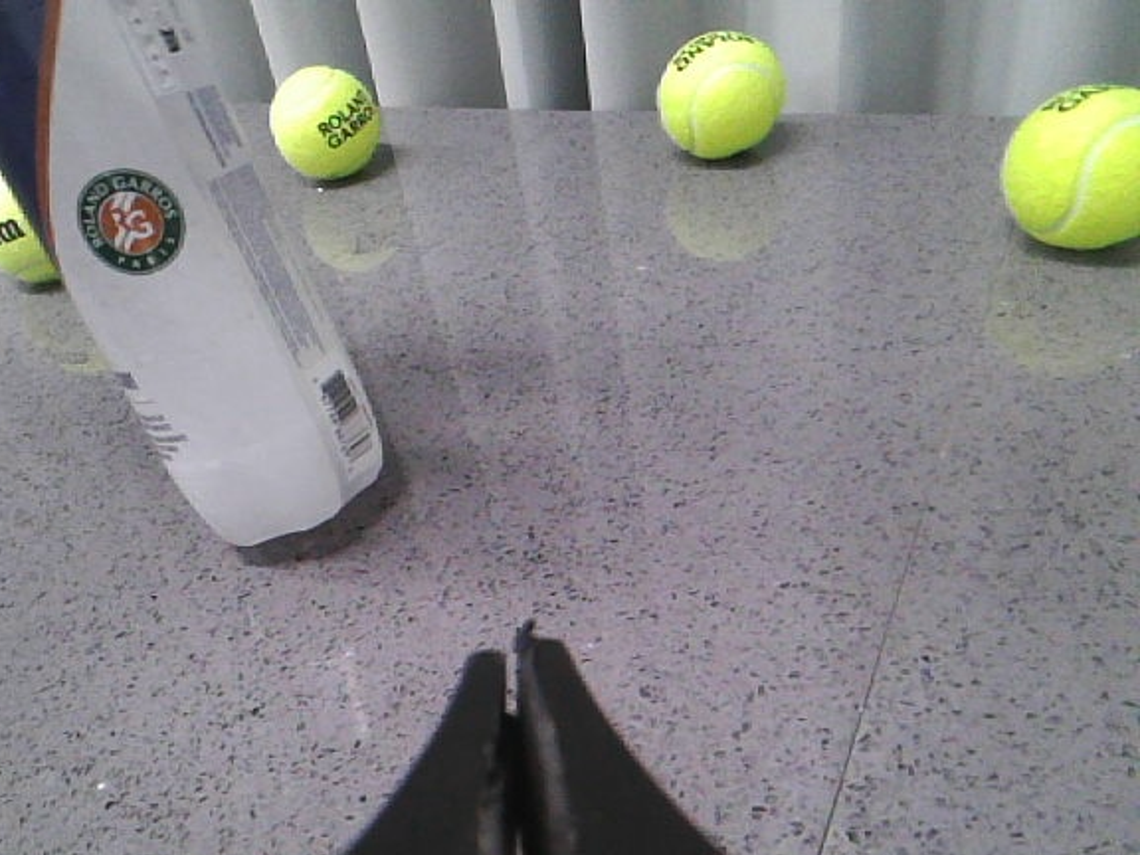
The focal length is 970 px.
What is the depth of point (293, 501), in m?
0.316
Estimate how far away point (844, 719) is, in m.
0.265
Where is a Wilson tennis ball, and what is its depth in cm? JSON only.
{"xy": [323, 117], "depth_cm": 59.3}
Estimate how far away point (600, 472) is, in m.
0.362
